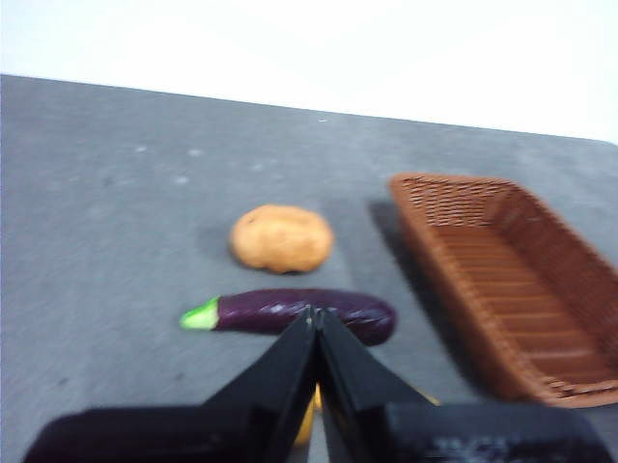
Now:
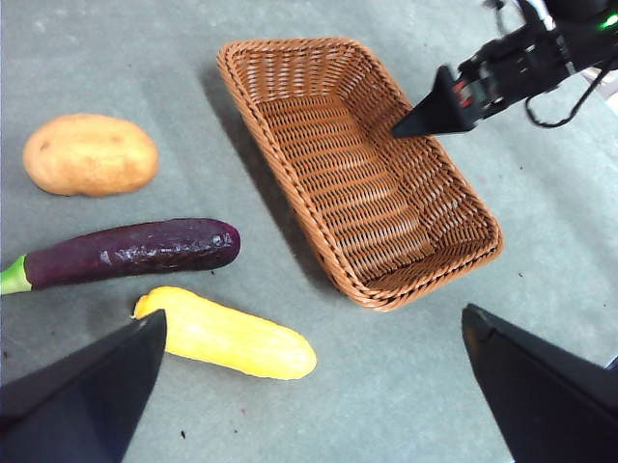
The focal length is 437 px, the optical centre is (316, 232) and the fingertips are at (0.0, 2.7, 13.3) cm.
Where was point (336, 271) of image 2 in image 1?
[504, 355]
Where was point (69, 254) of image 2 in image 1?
[250, 300]
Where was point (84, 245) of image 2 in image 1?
[264, 296]
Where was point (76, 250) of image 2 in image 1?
[257, 298]
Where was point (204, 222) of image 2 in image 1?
[364, 298]
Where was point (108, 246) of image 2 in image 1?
[283, 299]
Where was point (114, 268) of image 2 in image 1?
[285, 319]
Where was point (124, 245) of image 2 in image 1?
[296, 300]
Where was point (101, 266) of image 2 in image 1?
[275, 314]
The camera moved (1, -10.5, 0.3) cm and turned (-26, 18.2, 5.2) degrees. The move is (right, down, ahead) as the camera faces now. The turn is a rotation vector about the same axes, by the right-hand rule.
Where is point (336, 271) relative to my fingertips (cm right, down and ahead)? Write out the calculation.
Same point in image 1: (504, 355)
Lens distortion: small
With the camera's turn undone = (504, 355) rotated by (26, -18.2, -5.2) degrees = (352, 140)
Parallax in y = 140 − 271 = -131 px
Pixels from centre = 140 − 232 = -92 px
Depth = (focal length × move down − pixels from centre × move ahead) ÷ parallax = (437 × (-10.5) − (-92) × 0.3) ÷ (-131) = (-4588.5 − (-27.6)) ÷ (-131) = -4560.9 ÷ (-131) = 34.8 cm
Right of the camera = (x − centre x) × depth ÷ focal length = (336 − 316) × 34.8 ÷ 437 = 1.6 cm
Down from the camera = (y − centre y) × depth ÷ focal length = (271 − 232) × 34.8 ÷ 437 = 3.1 cm
Offset = (right, down, depth) − fingertips = (1.6, 3.1, 34.8) − (0.0, 2.7, 13.3) = (1.6, 0.4, 21.5) cm
Is that point where the fingertips would close? no
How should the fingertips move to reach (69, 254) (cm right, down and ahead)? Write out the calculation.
Same point in image 1: (250, 300)
Lens distortion: small
With the camera's turn undone = (250, 300) rotated by (26, -18.2, -5.2) degrees = (86, 106)
Parallax in y = 106 − 254 = -148 px
Pixels from centre = 106 − 232 = -126 px
Depth = (focal length × move down − pixels from centre × move ahead) ÷ parallax = (437 × (-10.5) − (-126) × 0.3) ÷ (-148) = (-4588.5 − (-37.8)) ÷ (-148) = -4550.7 ÷ (-148) = 30.7 cm
Right of the camera ≈ -17.2 cm
Down from the camera ≈ 1.5 cm
Offset = (right, down, depth) − fingertips = (-17.2, 1.5, 30.7) − (0.0, 2.7, 13.3) = (-17.2, -1.2, 17.4) cm
Is that point where the fingertips would close? no
